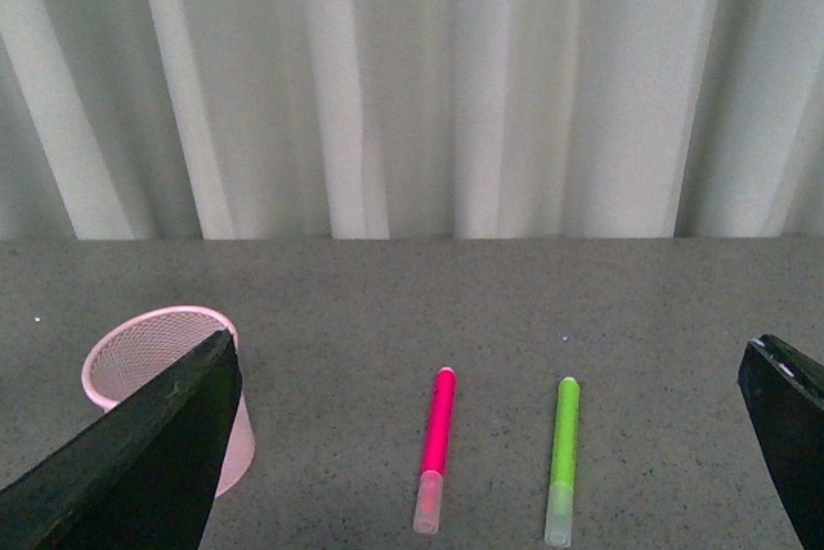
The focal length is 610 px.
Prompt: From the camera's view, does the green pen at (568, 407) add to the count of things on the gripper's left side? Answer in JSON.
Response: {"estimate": "no"}

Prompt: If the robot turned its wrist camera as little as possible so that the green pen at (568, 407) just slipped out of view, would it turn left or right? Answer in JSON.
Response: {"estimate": "left"}

